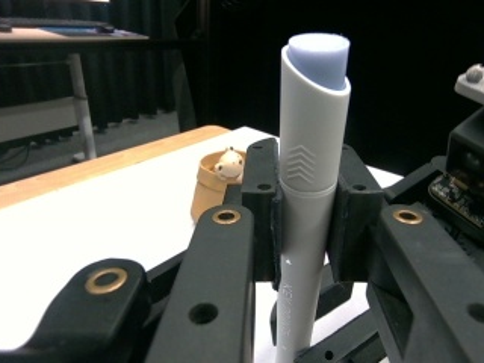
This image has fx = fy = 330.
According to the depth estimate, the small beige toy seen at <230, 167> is 13 in from the camera.
